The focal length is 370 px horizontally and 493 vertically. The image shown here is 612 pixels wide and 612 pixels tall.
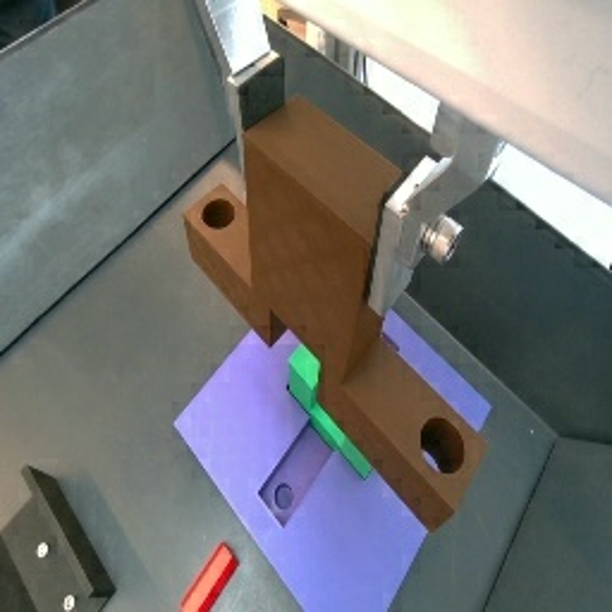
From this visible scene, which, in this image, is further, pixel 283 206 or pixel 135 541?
pixel 135 541

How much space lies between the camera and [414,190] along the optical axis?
0.348 ft

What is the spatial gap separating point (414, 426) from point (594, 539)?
0.296m

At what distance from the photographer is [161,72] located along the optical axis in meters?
0.529

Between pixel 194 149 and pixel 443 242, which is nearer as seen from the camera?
pixel 443 242

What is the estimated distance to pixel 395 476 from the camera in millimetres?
176

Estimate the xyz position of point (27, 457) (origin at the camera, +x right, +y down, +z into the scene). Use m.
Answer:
(-0.302, 0.127, 0.411)

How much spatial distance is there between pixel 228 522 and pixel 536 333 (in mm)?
357

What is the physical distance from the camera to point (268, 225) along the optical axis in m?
0.156

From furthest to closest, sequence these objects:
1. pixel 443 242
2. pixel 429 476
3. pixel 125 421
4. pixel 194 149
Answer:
pixel 194 149, pixel 125 421, pixel 429 476, pixel 443 242

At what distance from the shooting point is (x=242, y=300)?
0.215 meters

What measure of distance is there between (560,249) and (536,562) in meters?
0.224

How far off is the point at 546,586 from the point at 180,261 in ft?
1.589

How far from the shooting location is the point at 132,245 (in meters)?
0.517

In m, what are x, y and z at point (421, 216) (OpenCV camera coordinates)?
(0.035, -0.019, 0.105)

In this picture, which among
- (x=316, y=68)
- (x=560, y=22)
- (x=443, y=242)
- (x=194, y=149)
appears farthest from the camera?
(x=194, y=149)

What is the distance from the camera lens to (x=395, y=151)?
42.8 cm

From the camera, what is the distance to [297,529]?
336mm

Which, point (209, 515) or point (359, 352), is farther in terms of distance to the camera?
point (209, 515)

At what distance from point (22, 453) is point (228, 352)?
24.0 cm

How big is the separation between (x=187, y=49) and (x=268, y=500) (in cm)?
48.3

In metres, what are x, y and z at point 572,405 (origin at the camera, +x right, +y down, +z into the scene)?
(0.292, 0.080, 0.394)

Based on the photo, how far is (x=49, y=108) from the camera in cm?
46.3
